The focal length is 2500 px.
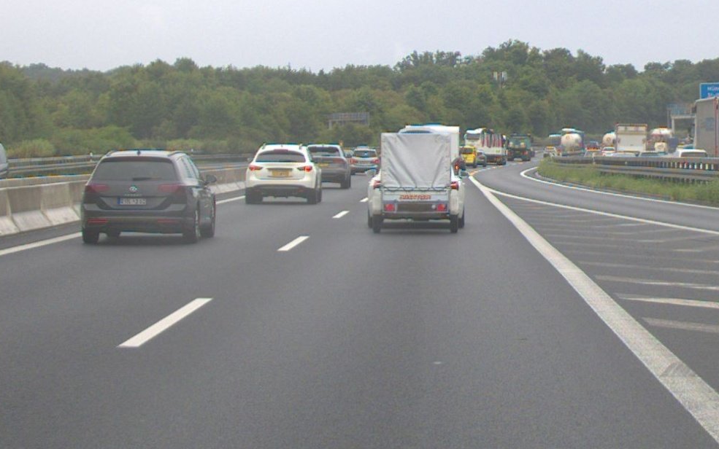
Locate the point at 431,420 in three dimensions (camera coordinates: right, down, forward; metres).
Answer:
(0.40, 1.09, 13.93)

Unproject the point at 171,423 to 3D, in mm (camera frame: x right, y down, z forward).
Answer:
(-1010, 1067, 13558)

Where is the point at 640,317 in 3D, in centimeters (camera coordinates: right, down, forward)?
(250, 82, 2221)

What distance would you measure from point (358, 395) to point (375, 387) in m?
0.83

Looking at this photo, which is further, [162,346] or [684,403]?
[162,346]

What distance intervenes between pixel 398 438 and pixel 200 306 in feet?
34.6

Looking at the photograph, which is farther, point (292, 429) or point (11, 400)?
point (11, 400)

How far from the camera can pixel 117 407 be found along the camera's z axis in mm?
14617

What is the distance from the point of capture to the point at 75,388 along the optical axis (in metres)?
15.7

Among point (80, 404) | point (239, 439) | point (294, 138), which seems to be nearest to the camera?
point (239, 439)

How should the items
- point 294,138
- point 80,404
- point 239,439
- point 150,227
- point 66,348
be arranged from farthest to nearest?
point 294,138, point 150,227, point 66,348, point 80,404, point 239,439

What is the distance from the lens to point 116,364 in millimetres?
17271

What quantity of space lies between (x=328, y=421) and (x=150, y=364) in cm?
393

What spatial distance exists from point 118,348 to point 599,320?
4.90 m

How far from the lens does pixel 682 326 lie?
68.1ft

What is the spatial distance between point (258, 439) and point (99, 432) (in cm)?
97

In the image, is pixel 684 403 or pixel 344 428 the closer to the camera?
pixel 344 428

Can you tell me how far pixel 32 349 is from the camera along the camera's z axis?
1869cm

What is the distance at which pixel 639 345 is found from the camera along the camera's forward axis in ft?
62.3

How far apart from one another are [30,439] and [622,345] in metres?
7.06

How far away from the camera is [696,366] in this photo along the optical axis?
17.2 meters

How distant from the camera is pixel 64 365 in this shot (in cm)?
1756

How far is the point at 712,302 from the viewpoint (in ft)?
79.7
